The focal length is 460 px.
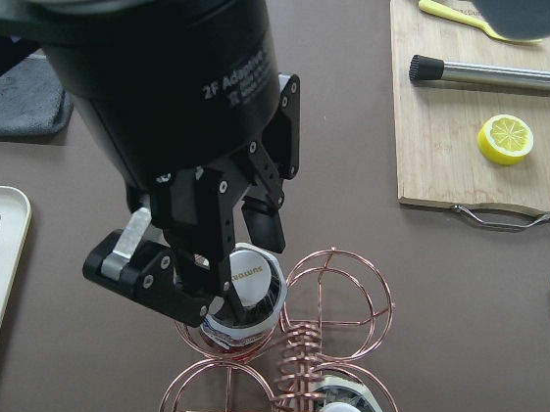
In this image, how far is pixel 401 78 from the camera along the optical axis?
1.973 ft

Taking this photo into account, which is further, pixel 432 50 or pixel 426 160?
pixel 432 50

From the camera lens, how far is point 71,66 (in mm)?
134

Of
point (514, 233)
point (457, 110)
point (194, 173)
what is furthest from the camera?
point (457, 110)

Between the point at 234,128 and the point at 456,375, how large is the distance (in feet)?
1.347

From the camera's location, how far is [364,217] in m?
0.526

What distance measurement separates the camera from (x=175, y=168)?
16.2 centimetres

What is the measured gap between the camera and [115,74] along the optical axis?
0.441 feet

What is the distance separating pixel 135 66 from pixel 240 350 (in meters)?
0.314

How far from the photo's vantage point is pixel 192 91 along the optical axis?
0.143 meters

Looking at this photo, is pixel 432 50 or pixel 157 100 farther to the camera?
pixel 432 50

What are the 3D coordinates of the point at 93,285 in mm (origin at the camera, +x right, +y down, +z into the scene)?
(-189, 83, 471)

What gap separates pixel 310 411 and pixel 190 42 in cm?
30.4

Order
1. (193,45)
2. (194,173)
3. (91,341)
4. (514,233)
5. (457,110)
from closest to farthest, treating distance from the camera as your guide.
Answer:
(193,45) < (194,173) < (91,341) < (514,233) < (457,110)

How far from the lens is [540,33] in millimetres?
185

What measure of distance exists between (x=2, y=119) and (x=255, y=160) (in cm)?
46.6

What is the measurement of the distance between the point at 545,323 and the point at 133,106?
1.656 feet

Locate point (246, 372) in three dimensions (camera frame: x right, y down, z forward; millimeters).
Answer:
(-28, 163, 446)

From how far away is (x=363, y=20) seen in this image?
65.6 cm

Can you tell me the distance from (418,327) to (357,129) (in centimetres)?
24.8

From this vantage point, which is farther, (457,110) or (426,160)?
(457,110)

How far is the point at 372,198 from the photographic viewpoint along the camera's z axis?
1.764 feet

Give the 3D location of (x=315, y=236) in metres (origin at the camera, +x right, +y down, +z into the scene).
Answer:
(0.045, 0.034, 0.513)
